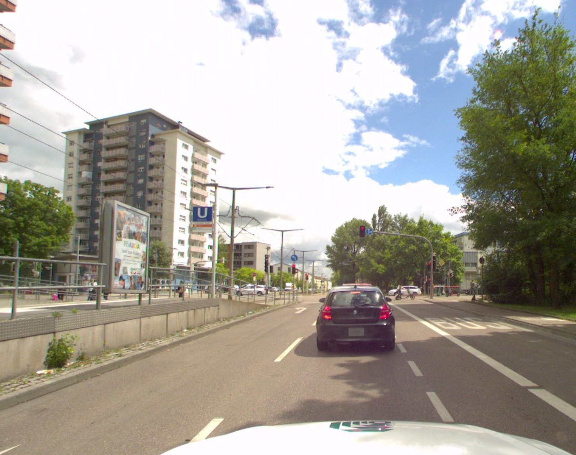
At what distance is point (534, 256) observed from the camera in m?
17.5

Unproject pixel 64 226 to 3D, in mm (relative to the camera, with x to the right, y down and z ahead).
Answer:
(-21198, 249, 41695)

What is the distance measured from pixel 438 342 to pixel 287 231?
49546 mm

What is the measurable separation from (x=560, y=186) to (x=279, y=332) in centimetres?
1522

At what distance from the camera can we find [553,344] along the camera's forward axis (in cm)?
739

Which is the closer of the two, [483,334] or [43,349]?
[43,349]

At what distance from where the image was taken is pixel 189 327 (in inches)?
447

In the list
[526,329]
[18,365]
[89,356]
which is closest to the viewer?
[18,365]

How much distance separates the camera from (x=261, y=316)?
55.3 ft

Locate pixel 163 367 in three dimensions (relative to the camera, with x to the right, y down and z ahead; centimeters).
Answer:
(-216, 249, 696)

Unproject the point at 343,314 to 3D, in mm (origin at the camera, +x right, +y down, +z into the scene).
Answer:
(1159, 1753, 7514)

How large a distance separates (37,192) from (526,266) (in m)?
43.3

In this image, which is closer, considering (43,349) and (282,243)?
(43,349)

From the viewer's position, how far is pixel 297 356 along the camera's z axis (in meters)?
7.26

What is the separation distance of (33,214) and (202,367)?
40.0 metres

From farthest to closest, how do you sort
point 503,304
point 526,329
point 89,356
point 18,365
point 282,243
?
point 282,243 → point 503,304 → point 526,329 → point 89,356 → point 18,365

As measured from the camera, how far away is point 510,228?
15.7 m

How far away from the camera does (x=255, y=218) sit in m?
33.7

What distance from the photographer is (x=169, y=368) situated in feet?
22.6

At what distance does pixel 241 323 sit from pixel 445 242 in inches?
1960

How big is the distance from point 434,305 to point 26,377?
21.0 metres

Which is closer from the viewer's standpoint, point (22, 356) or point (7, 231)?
point (22, 356)

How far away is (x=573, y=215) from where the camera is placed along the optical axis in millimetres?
14234
